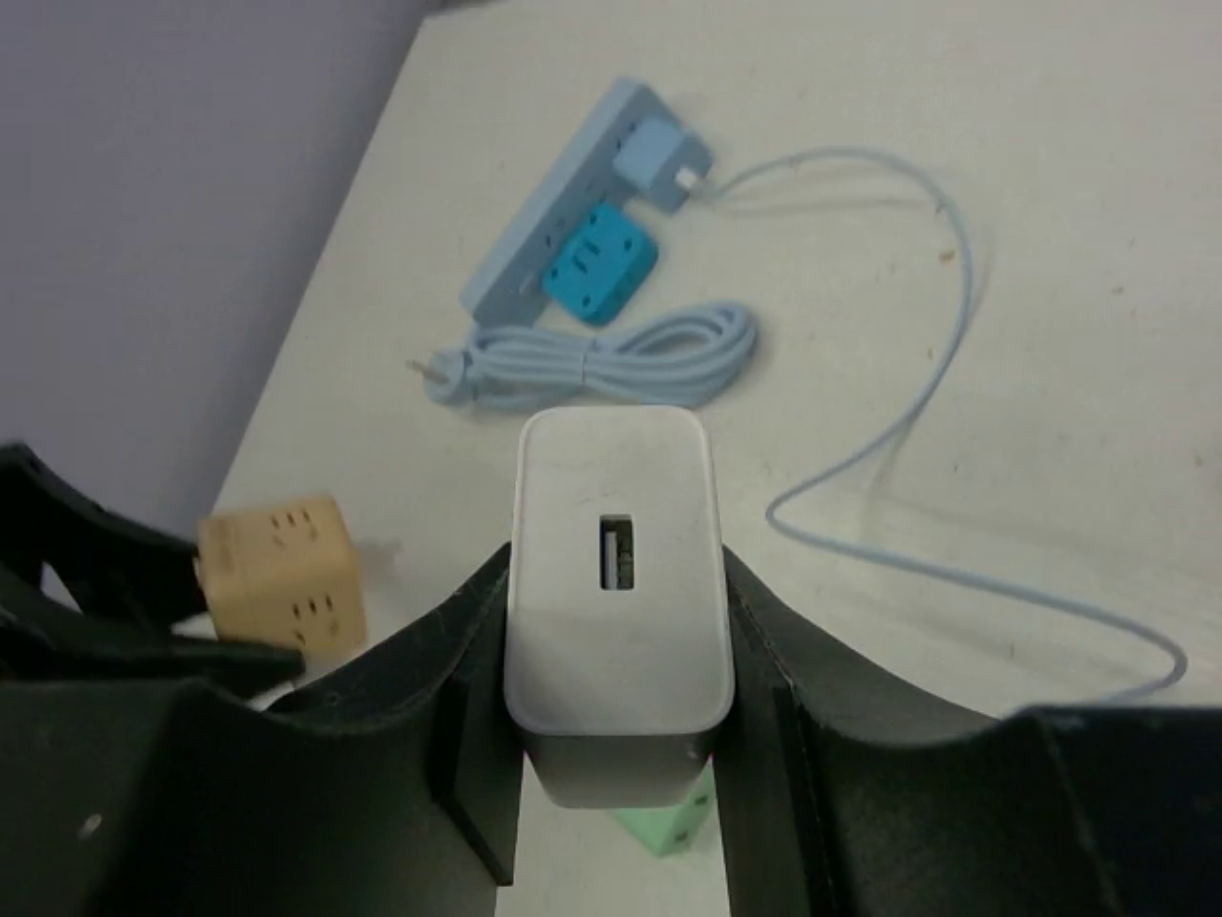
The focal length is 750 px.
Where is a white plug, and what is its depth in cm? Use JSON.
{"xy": [617, 644], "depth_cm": 10.5}
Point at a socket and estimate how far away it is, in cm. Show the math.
Position in the image: (503, 295)
Opposite edges: (483, 325), (656, 94)
Apparent size = √((656 − 483)² + (325 − 94)²) = 289 px
Real size ≈ 17.1 cm
Distance = focal length × real size / apparent size = 750 × 17.1 / 289 = 44.4 cm
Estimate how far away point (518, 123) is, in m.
0.57
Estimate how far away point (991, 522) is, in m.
0.30
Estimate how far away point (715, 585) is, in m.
0.11
